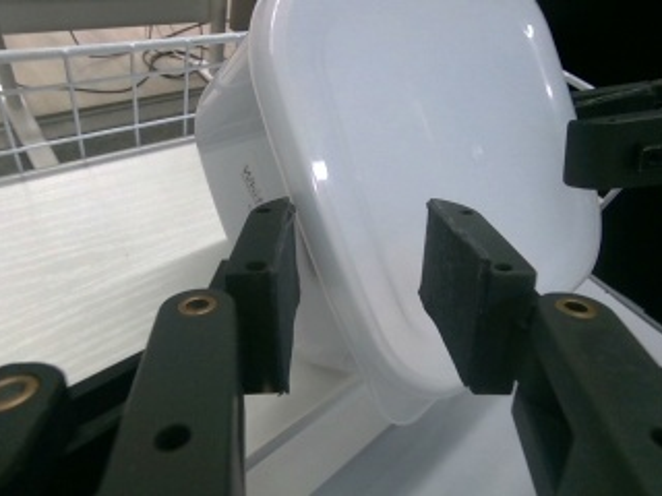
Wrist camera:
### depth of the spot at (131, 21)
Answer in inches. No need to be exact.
Depth: 53in.

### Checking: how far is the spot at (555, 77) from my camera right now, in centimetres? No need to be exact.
Depth: 25cm.

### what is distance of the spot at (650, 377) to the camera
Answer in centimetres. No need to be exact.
I'd estimate 6cm.

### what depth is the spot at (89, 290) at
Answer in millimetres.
About 380mm.

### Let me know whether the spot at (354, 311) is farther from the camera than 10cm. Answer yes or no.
yes

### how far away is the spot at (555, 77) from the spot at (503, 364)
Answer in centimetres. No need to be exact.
Best guess: 22cm.

